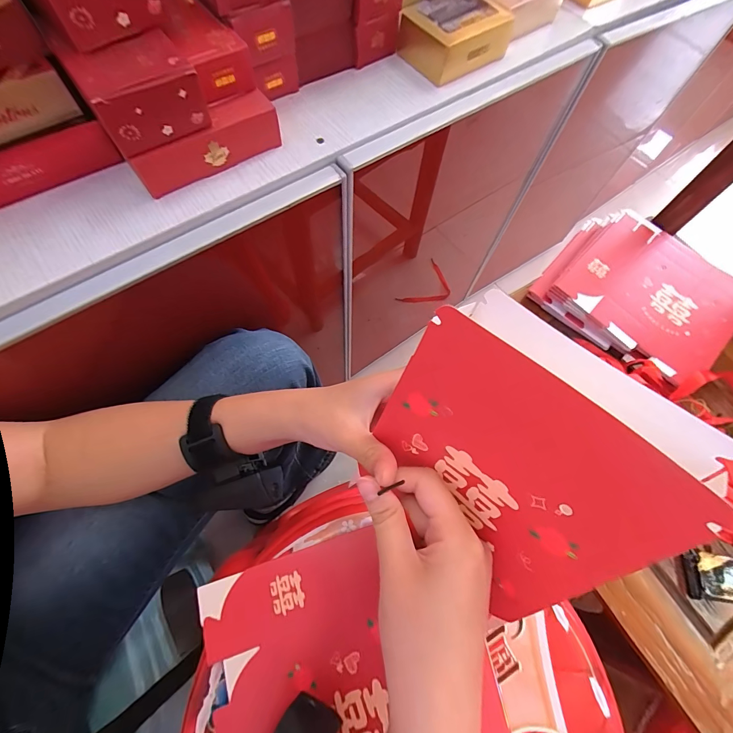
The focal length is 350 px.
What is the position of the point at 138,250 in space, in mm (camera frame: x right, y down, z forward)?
(-179, -91, 276)

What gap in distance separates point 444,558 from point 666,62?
6.261 feet

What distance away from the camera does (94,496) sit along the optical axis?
290 mm

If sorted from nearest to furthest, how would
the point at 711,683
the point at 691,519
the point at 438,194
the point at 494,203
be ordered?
the point at 691,519 < the point at 711,683 < the point at 438,194 < the point at 494,203

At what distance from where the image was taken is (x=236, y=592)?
0.24 meters

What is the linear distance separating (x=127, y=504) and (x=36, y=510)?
63mm

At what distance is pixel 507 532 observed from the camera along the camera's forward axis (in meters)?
0.19

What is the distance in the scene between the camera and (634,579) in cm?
31.7

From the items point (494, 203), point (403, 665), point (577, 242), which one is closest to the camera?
point (403, 665)

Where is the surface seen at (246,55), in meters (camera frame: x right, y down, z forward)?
(-0.095, -0.246, 0.277)

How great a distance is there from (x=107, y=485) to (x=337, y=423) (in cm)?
20.5

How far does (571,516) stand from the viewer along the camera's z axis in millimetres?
158

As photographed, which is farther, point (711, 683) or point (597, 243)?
point (597, 243)

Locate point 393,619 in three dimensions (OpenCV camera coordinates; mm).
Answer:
(12, 114, 159)

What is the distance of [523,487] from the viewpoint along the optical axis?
0.17m

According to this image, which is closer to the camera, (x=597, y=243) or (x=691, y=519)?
(x=691, y=519)

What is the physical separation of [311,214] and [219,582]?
1.726 feet

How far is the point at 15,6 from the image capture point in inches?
8.48

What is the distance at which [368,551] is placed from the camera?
26.0 cm

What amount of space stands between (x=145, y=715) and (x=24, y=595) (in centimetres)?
20.9

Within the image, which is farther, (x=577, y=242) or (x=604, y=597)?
(x=577, y=242)

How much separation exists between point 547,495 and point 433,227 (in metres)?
1.01

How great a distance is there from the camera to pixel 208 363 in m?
0.34
